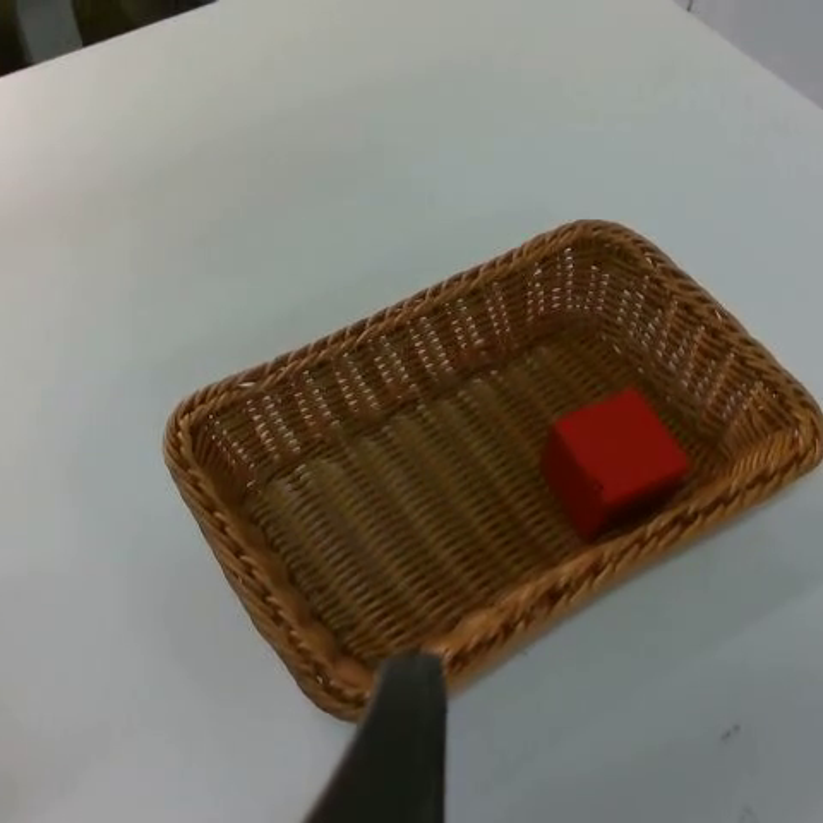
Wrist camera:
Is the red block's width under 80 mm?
Yes
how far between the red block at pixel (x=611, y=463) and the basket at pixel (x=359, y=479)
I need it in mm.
Roughly 133 mm
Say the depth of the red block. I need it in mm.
Roughly 496 mm
